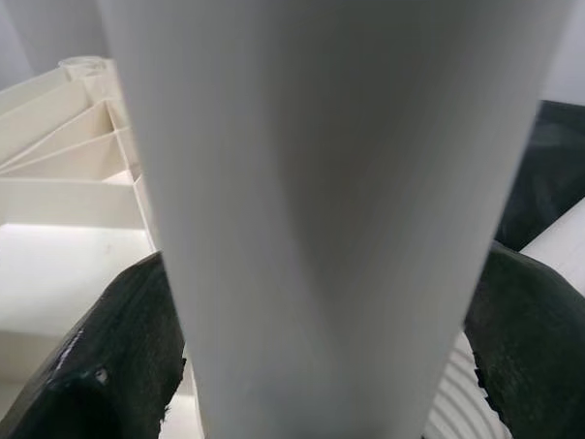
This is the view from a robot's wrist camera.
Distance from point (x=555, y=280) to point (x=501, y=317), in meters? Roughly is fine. 0.01 m
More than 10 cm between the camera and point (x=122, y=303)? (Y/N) N
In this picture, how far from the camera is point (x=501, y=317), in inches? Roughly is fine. 3 in
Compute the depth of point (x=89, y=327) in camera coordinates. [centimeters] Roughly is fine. 6 cm
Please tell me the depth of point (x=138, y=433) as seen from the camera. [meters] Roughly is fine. 0.06 m
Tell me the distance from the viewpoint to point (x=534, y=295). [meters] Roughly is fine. 0.07 m
